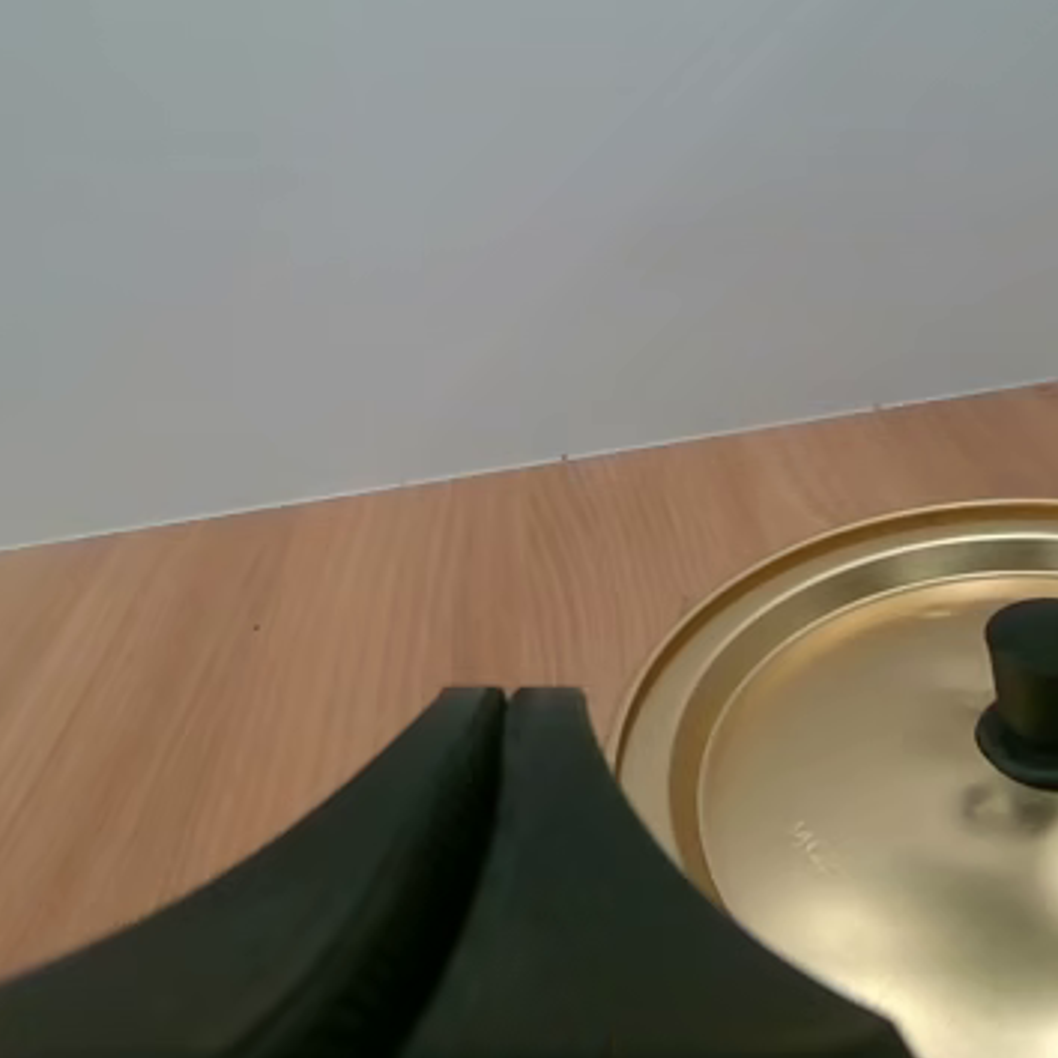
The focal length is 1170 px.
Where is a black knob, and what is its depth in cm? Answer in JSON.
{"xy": [1056, 694], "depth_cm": 20.1}
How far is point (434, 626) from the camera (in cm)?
40.5
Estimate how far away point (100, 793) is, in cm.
35.1
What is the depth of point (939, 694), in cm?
23.6
